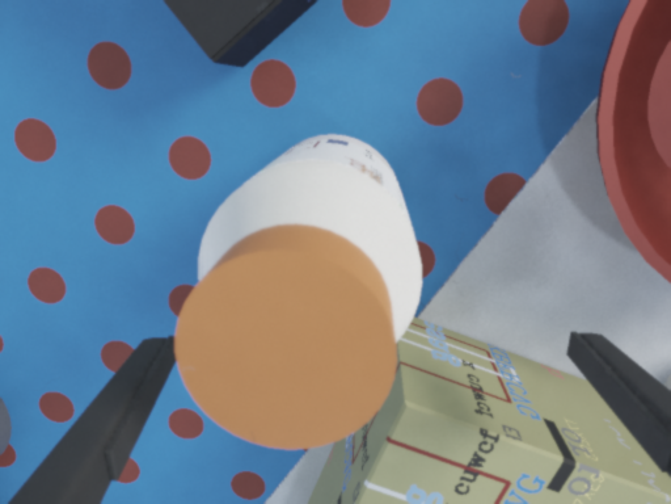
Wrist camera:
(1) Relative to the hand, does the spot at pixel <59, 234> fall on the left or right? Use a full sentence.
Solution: To line up with the spot at pixel <59, 234>, the gripper must shift left.
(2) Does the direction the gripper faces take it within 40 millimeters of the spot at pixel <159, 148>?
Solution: No
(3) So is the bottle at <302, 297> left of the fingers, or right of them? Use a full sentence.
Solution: For alignment with the bottle at <302, 297>, the direction of travel is left.
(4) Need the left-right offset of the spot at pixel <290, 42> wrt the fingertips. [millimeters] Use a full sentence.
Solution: The lateral move that lines the hand up with the spot at pixel <290, 42> is 20 millimeters to the left.
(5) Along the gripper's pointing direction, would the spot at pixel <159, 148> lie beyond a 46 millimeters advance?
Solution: Yes
